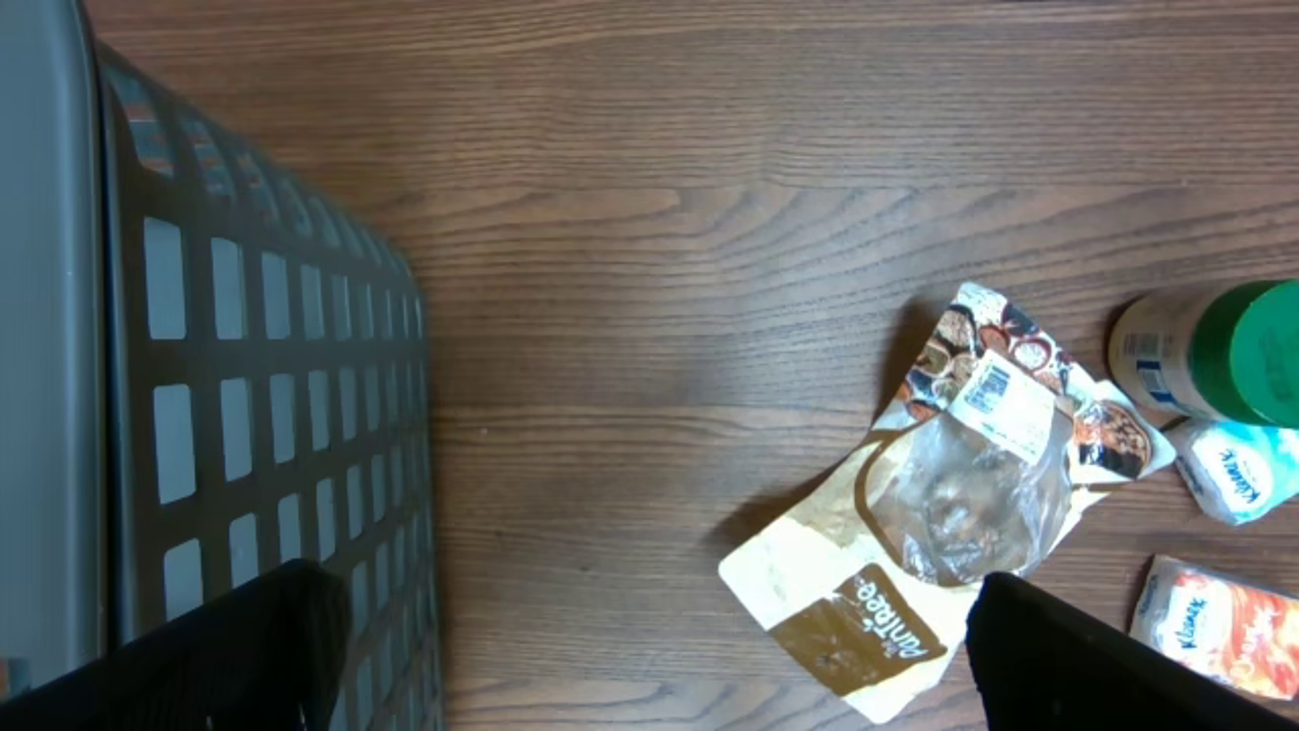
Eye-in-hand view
Input: How wide does the hand have to open to take the white label near (x=1003, y=405)? No need to be exact. Tell me briefly.
Output: Just about 2 inches.
Input: Judging from the image, how far is the green-lidded jar near (x=1206, y=336) from the white label near (x=1003, y=405)? No need to be exact. Tell me briefly.
Output: Around 3 inches, point to point.
